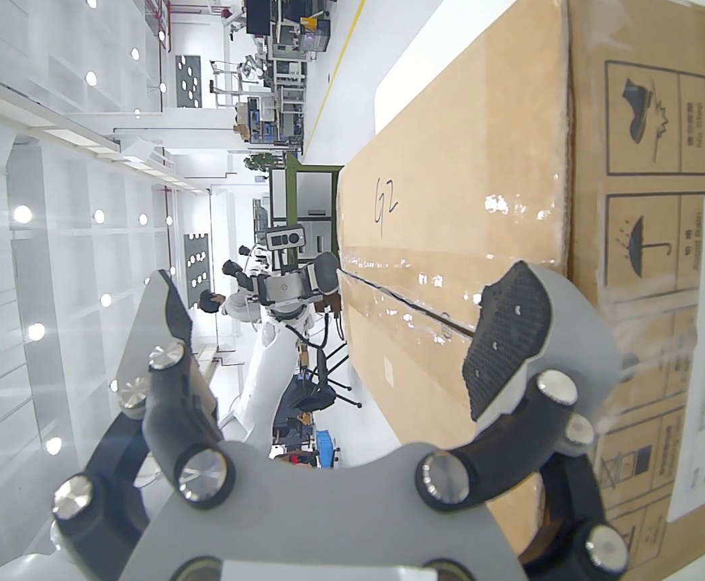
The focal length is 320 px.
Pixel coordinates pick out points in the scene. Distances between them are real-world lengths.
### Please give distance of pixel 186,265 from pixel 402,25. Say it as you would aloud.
nineteen feet

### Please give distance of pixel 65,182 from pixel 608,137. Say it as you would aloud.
nineteen feet

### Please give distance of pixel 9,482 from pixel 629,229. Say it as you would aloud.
eighteen feet

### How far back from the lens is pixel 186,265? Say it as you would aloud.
twenty feet

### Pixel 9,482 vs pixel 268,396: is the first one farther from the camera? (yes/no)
yes

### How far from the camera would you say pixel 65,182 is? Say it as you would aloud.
thirteen feet

